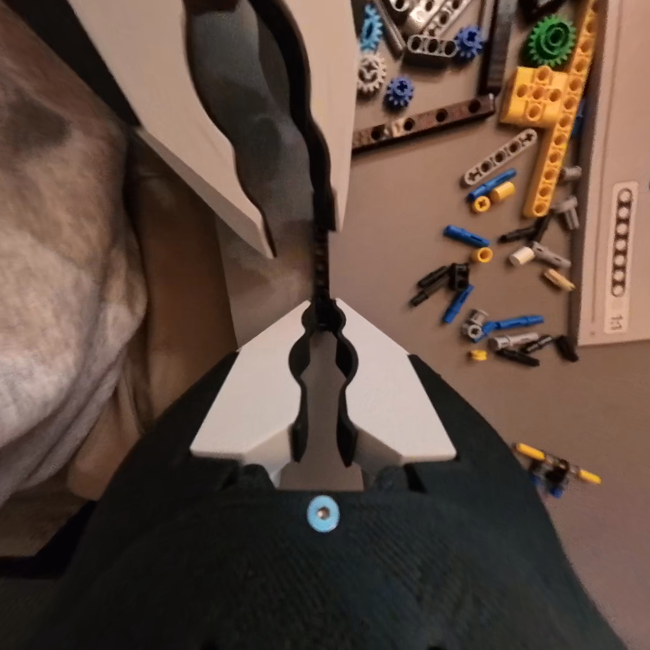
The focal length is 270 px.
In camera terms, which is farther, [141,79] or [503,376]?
[503,376]

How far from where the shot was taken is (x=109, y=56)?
0.226ft

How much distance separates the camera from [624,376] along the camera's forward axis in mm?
162

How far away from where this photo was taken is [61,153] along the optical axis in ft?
0.391

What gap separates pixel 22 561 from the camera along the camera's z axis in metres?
0.197

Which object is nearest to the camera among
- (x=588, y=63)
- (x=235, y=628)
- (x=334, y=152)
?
(x=235, y=628)

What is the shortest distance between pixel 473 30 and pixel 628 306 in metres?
0.162

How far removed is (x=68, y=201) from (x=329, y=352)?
0.462 feet

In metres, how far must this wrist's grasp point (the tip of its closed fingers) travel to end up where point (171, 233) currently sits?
0.098

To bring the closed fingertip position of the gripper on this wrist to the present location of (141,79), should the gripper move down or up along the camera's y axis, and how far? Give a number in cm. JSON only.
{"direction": "up", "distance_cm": 5.2}

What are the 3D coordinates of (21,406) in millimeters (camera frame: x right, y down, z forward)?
(-118, 32, 106)

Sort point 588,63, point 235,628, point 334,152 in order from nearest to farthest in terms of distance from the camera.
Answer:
point 235,628, point 334,152, point 588,63

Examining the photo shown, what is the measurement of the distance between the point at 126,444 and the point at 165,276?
128mm

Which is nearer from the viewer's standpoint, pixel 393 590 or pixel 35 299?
pixel 393 590

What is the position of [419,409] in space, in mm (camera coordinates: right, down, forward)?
(26, 23, 75)

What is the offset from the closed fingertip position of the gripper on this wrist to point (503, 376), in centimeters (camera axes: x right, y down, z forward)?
(10.7, 4.5, 1.0)

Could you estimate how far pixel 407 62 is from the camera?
0.134 m

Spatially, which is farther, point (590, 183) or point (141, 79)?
point (590, 183)

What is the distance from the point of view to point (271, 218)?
0.490ft

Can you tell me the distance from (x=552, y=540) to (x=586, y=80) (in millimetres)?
199

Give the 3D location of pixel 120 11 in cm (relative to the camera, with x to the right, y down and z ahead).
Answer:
(-4.9, -7.5, 6.5)

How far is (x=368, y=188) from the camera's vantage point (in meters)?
0.147

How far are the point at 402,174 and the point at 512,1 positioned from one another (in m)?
0.083

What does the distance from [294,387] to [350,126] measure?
96 millimetres

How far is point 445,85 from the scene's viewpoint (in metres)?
0.138

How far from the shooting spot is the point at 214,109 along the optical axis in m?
0.140

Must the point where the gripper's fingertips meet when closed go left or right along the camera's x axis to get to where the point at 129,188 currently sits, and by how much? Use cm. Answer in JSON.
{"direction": "left", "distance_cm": 11.1}
